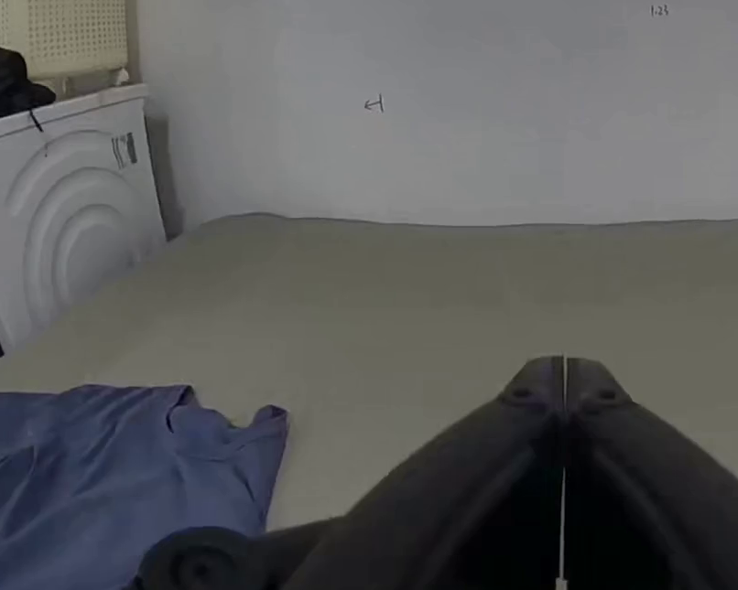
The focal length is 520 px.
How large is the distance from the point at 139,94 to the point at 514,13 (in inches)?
37.21

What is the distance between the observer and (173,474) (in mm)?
548

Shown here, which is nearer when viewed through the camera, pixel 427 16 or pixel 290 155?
pixel 427 16

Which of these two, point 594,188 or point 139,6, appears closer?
point 594,188

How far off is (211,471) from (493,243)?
0.701 m

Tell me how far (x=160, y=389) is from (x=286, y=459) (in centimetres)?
22.7

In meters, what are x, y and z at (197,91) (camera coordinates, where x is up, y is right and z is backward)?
(0.494, -0.487, -1.305)

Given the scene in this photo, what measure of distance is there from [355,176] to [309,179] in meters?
0.128

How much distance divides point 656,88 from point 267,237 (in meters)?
0.928

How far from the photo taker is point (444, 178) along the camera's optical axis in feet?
3.839

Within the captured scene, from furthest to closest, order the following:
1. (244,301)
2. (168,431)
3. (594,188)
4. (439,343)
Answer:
(594,188) → (244,301) → (439,343) → (168,431)

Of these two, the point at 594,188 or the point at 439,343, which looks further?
the point at 594,188

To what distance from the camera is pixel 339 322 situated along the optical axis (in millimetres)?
821

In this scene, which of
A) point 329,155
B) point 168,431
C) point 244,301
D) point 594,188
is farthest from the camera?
point 329,155

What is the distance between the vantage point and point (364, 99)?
115.1 cm

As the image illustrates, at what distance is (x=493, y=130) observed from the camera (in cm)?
108.1

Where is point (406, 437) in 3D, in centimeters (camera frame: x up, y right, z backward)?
(-15.5, 3.3, -56.8)

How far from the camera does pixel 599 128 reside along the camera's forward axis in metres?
0.996

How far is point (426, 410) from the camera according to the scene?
23.86 inches

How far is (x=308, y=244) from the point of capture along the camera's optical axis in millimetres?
1134

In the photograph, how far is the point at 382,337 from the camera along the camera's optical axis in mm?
760

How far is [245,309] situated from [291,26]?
68.2 centimetres

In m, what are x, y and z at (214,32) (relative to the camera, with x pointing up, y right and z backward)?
(0.620, -0.439, -1.216)
